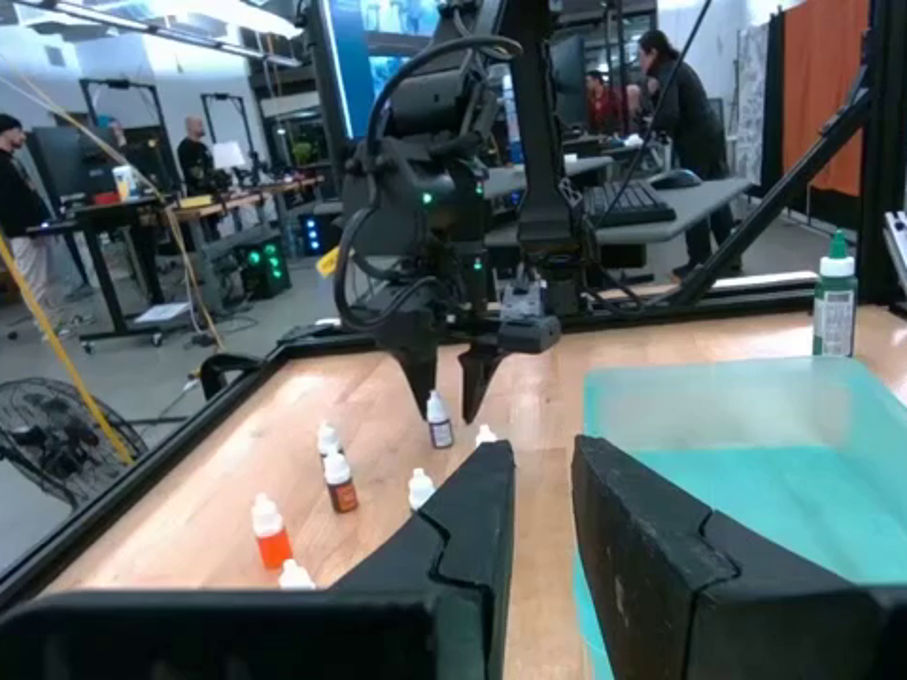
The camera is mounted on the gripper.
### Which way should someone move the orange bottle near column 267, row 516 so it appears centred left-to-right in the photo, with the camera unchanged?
right

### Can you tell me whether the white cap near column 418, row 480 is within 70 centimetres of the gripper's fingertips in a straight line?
yes

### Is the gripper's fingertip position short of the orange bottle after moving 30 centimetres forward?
no

